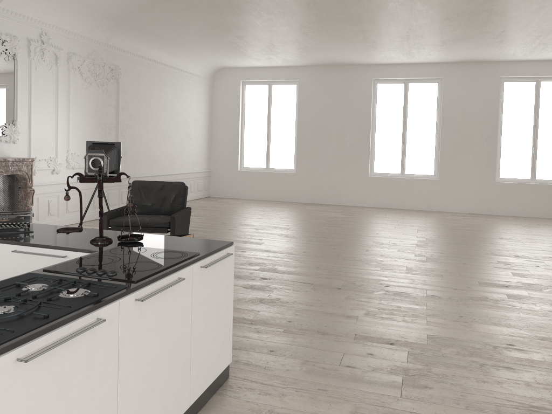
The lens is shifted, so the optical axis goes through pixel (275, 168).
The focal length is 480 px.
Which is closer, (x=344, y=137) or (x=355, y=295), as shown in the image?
(x=355, y=295)

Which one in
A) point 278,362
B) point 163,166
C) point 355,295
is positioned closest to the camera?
point 278,362

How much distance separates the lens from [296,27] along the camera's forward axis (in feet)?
29.8

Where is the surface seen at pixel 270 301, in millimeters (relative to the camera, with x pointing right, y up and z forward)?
(-50, -1294, 4664)

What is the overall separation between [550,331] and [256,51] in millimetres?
8962

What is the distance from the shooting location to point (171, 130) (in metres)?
12.0

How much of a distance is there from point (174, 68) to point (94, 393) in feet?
35.6

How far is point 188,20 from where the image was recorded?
8.85 metres

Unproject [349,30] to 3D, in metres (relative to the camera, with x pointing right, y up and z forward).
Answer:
(1.42, 2.68, 9.25)

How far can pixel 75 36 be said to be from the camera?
857 cm

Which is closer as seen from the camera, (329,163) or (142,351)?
(142,351)

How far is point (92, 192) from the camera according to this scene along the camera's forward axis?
921 centimetres

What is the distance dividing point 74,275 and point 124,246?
0.63m

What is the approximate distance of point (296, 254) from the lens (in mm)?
6756

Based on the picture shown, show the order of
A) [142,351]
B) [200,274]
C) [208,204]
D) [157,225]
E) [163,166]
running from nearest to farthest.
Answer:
[142,351], [200,274], [157,225], [163,166], [208,204]

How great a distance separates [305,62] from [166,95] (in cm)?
376

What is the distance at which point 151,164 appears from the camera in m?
11.2

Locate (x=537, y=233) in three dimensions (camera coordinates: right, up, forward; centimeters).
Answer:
(507, -125, 923)

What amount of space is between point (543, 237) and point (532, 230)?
902mm

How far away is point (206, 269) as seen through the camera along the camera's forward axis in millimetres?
2664

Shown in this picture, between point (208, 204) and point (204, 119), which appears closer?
point (208, 204)

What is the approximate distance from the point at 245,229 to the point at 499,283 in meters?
4.45

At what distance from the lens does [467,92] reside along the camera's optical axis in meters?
12.1
